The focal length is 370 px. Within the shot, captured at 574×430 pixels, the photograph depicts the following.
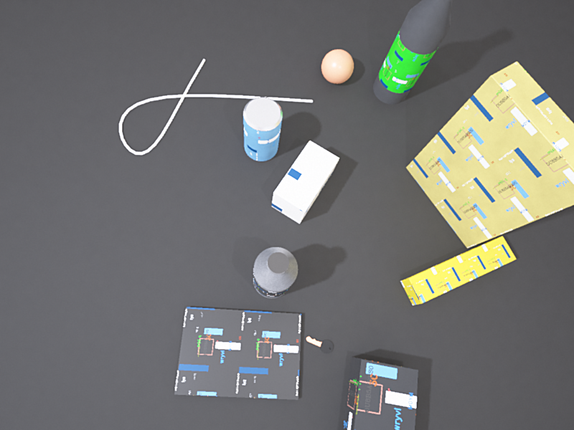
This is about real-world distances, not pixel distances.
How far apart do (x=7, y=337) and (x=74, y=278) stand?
0.422 ft

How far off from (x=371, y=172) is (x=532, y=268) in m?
0.36

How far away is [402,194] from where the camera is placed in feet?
2.43

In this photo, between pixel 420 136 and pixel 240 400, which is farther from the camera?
pixel 420 136

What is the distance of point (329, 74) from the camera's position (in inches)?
30.09

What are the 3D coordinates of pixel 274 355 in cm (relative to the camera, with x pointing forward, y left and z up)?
(61.5, 2.1, -23.2)

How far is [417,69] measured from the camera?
0.70m

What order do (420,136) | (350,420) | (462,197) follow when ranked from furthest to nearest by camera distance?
(420,136) > (462,197) > (350,420)

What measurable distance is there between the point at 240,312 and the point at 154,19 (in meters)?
0.66

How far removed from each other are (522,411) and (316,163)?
55.2cm

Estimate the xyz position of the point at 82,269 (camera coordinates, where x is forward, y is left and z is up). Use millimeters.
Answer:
(639, 351, -94)

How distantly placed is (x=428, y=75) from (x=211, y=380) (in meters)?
0.77

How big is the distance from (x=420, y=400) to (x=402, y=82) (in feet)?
1.92

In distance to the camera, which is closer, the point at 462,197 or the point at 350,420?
the point at 350,420

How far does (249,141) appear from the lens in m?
0.67

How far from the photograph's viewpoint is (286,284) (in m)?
0.55

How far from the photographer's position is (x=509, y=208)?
1.897 ft

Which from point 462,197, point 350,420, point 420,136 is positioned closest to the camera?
point 350,420

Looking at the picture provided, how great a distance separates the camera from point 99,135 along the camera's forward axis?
0.72 metres

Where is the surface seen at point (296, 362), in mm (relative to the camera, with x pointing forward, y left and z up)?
(615, -16, -243)

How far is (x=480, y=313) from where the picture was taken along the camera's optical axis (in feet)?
2.23

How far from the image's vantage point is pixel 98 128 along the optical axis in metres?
0.72

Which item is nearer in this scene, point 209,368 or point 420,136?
point 209,368
